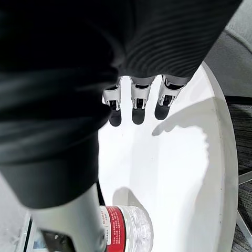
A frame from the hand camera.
If you measured straight from the point at (75, 232) to the point at (82, 233) with a ruler, what would you get? Give it in cm.
0.4
The point at (181, 59) and the point at (134, 114): which of them is farther from the lens?
point at (134, 114)
What's the straight distance from the point at (237, 20) over to the point at (59, 166)? Give it in cm.
35.4
How far off is the point at (225, 38) from the point at (181, 59)? Give it in cm.
27.1
Quick one: the point at (82, 233) nearer the lens than the point at (225, 38)? Return a boolean.
true
does the point at (237, 20) sit further than 48 cm away from the lens
Return a boolean.
false
depth from camera for the point at (75, 232)
Give it in cm.
6.9
